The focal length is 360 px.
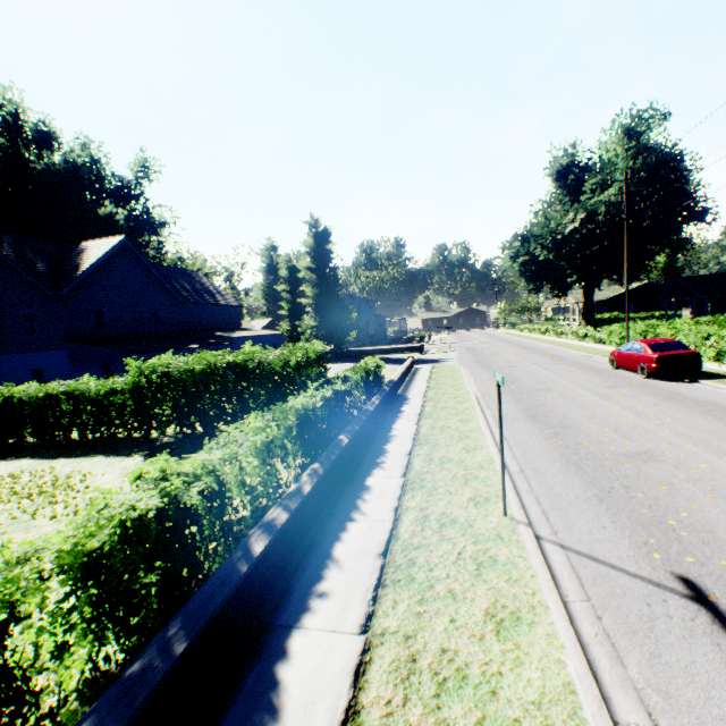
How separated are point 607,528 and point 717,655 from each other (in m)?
2.17

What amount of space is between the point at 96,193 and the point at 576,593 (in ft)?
173

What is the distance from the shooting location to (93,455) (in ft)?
38.3

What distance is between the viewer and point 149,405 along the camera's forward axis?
40.5 ft

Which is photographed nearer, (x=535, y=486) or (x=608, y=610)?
(x=608, y=610)

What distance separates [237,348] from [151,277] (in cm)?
858

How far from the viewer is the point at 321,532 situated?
5.93 meters

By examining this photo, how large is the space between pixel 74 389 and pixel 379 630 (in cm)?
1472

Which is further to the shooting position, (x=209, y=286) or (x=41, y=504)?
(x=209, y=286)

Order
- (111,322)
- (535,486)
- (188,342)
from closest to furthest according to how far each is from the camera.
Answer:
1. (535,486)
2. (111,322)
3. (188,342)

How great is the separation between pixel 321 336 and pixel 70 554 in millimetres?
37962

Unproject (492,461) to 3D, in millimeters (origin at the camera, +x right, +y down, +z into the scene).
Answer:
(2946, 2226, 8234)

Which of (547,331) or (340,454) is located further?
(547,331)

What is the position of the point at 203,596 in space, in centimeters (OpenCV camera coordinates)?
(-159, 232, 361)

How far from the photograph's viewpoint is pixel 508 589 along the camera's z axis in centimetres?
435

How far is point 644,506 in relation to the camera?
19.9ft

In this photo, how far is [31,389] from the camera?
13.5 meters

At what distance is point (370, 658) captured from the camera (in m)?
3.60

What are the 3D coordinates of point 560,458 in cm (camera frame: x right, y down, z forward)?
(454, 220, 832)

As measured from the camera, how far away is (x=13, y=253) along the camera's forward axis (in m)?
22.3

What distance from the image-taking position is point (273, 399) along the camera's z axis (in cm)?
1180

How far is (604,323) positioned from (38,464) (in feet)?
218

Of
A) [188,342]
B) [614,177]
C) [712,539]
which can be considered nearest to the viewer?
[712,539]
